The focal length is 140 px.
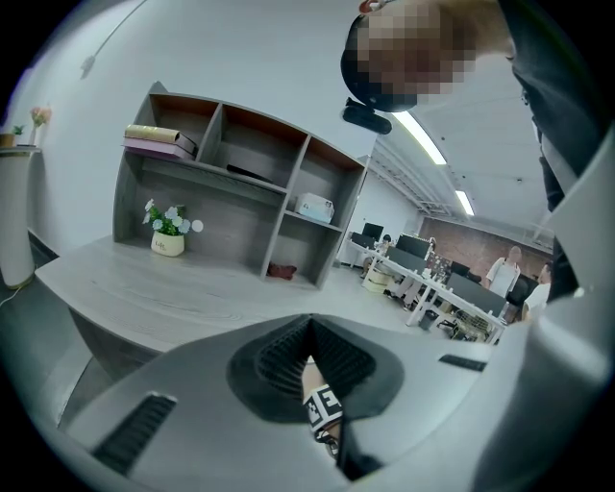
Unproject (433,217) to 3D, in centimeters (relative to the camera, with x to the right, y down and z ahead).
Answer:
(428.3, -96.8, 397.6)

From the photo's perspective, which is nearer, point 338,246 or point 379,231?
point 338,246

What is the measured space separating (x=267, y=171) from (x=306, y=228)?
280 millimetres

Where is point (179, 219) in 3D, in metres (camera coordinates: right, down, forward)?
(-0.419, -0.086, 0.372)

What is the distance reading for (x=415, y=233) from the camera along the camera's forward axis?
14.617 feet

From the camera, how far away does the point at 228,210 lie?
1.652 ft

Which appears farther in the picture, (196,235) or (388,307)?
(388,307)

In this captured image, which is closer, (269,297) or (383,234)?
(269,297)

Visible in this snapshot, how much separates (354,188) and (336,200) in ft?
0.339

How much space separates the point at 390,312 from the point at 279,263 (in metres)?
2.329

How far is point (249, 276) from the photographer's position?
1.643 feet

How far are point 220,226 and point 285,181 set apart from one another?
12.30 inches

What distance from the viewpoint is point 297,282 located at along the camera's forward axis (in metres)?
0.584

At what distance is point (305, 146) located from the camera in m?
0.415

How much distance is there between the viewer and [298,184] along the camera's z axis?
0.559 metres

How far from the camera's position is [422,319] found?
1.782 metres

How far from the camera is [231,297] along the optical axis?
358mm

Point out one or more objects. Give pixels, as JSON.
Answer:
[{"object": "small flower pot", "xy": [168, 232]}]
